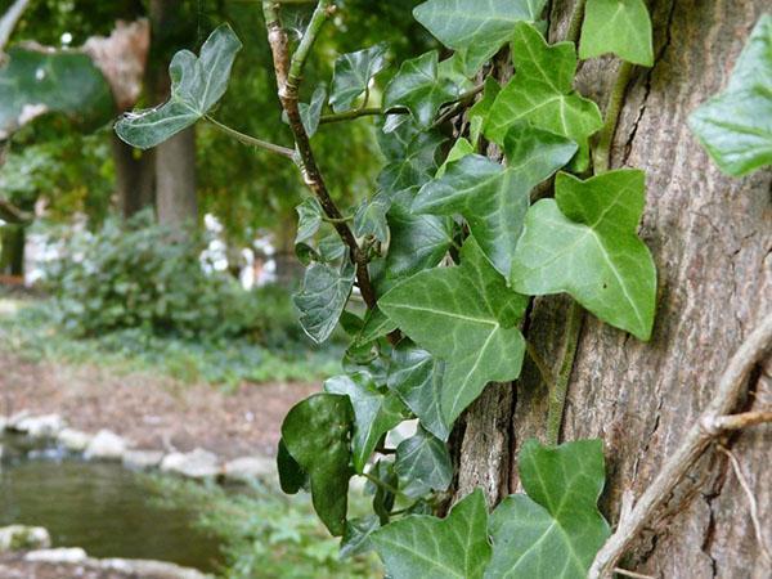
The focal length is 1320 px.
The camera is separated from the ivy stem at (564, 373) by 53 cm.
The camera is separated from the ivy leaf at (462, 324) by 54 cm.
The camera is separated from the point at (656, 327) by 51 cm.
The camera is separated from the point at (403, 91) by 57 cm.
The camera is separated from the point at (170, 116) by 57 cm.
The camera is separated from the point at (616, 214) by 51 cm.
